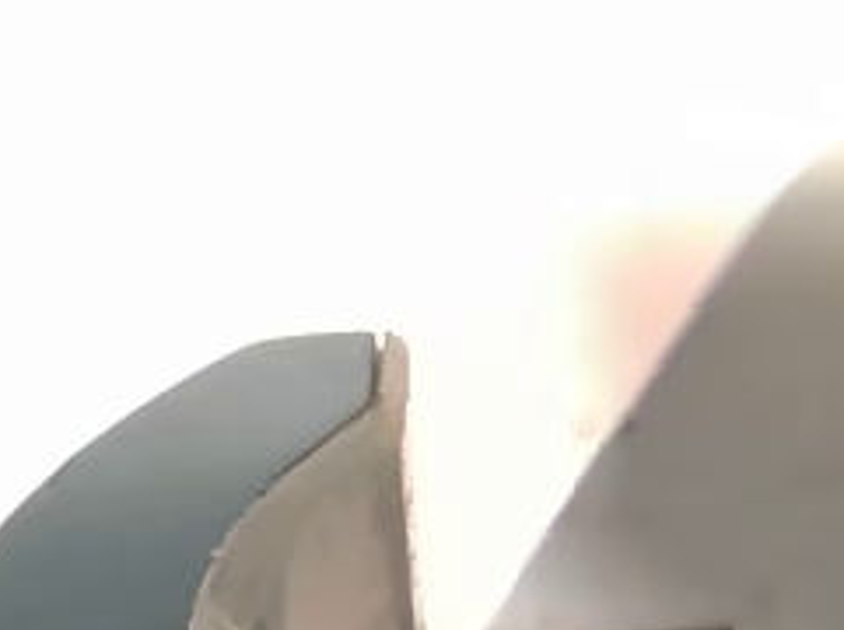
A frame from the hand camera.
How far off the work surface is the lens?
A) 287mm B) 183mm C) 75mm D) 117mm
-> B
